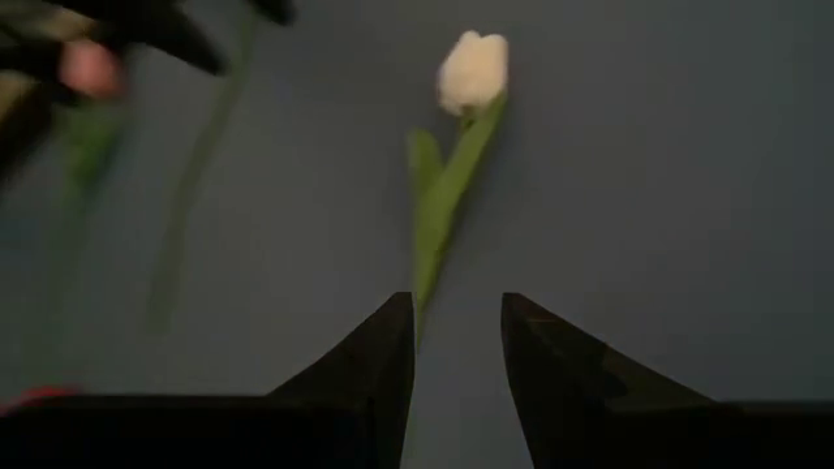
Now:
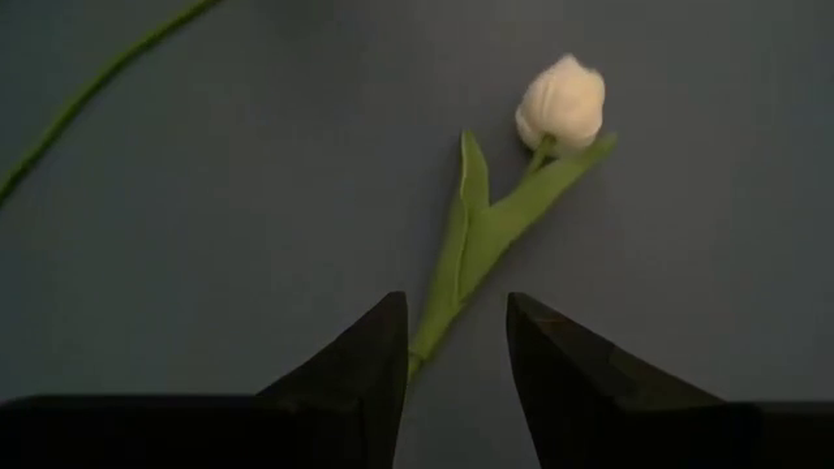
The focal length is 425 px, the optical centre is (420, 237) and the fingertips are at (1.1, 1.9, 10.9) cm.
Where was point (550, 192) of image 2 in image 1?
[474, 152]
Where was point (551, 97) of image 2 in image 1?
[455, 76]
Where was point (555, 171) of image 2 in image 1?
[474, 132]
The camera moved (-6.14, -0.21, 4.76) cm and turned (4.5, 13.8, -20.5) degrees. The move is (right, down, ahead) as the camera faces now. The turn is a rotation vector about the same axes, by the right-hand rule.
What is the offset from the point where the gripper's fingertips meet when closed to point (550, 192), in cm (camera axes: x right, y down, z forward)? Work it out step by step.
In image 1: (474, 152)
Lens distortion: small
Corrected for the turn = (474, 152) rotated by (-4.5, -13.8, 20.5) degrees = (393, 192)
Shift in x = 393 - 550 = -157 px
Pixels from centre = 393 - 420 = -27 px
Depth = (focal length · move right - pixels from centre · move ahead) / shift = (425 · (-6.14) - (-27) · 4.76) / (-157) = (-2609.5 - (-128.52)) / (-157) = -2480.98 / (-157) = 15.8 cm
Right of the camera = (x - centre x) · depth / focal length = (550 - 420) · 15.8 / 425 = 4.8 cm
Down from the camera = (y - centre y) · depth / focal length = (192 - 237) · 15.8 / 425 = -1.7 cm
From the fingertips = (right, down, depth) - fingertips = (4.8, -1.7, 15.8) - (1.1, 1.9, 10.9) = (3.7, -3.6, 4.9) cm
If I closed now, would that point be between the fingertips? no
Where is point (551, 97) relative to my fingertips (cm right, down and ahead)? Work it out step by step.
In image 1: (455, 76)
Lens distortion: small
Corrected for the turn = (455, 76) rotated by (-4.5, -13.8, 20.5) degrees = (402, 117)
Shift in x = 402 - 551 = -149 px
Pixels from centre = 402 - 420 = -18 px
Depth = (focal length · move right - pixels from centre · move ahead) / shift = (425 · (-6.14) - (-18) · 4.76) / (-149) = (-2609.5 - (-85.68)) / (-149) = -2523.82 / (-149) = 16.9 cm
Right of the camera = (x - centre x) · depth / focal length = (551 - 420) · 16.9 / 425 = 5.2 cm
Down from the camera = (y - centre y) · depth / focal length = (97 - 237) · 16.9 / 425 = -5.6 cm
From the fingertips = (right, down, depth) - fingertips = (5.2, -5.6, 16.9) - (1.1, 1.9, 10.9) = (4.1, -7.5, 6.0) cm
If I closed now, would that point be between the fingertips? no
